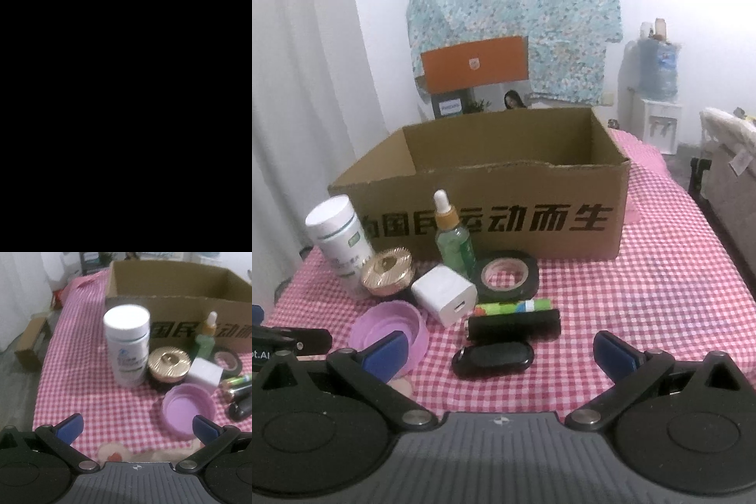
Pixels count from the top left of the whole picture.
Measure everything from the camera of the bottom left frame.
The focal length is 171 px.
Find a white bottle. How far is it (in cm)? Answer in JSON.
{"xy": [127, 346], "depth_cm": 17.7}
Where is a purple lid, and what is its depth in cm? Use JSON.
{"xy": [187, 410], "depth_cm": 21.3}
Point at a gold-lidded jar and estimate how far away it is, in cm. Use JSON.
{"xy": [168, 367], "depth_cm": 21.0}
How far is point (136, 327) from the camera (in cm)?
16.3
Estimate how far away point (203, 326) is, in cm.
21.6
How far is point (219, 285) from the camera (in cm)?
36.8
